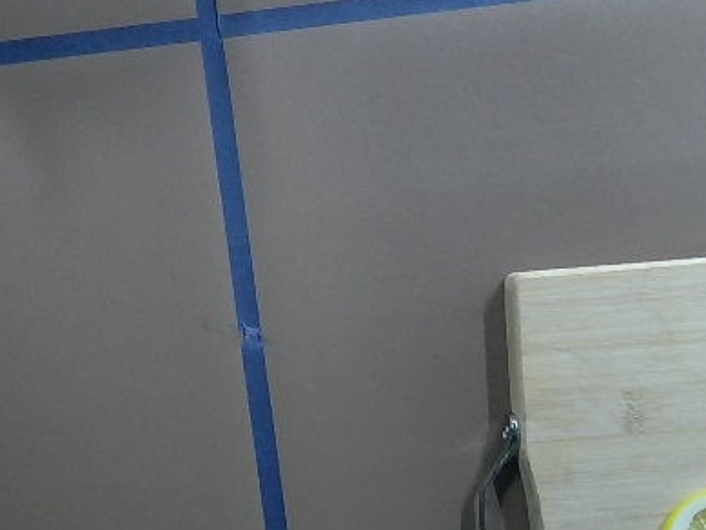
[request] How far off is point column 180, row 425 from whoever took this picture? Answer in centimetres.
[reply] 37.0
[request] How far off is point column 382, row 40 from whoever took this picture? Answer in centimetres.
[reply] 38.2
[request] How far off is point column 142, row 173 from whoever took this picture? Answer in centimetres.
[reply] 37.1
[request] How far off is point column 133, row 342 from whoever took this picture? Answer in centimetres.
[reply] 36.9
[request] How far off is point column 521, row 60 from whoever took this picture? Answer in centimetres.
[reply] 38.7
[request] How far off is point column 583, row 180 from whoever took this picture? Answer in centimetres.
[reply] 38.8
